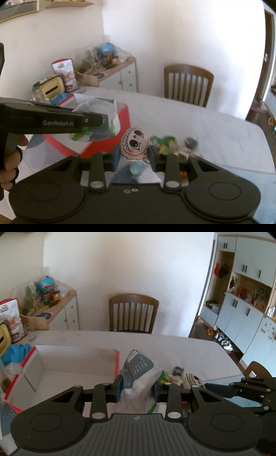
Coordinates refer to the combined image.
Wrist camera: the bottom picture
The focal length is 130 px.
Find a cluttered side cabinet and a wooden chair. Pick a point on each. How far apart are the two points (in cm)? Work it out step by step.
Cluttered side cabinet: at (57, 308), depth ≈ 73.5 cm
Wooden chair: at (133, 313), depth ≈ 117.9 cm
Offset in the image plane ≈ 52.0 cm
Depth offset = 117.9 − 73.5 = 44.4 cm
Total distance = √(offset in the image plane² + depth offset²) = √(52.0² + 44.4²) = 68.4 cm
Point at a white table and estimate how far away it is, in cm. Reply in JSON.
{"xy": [172, 349], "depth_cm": 55.2}
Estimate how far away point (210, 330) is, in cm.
240.7
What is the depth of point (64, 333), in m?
0.555
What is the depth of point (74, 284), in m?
0.972
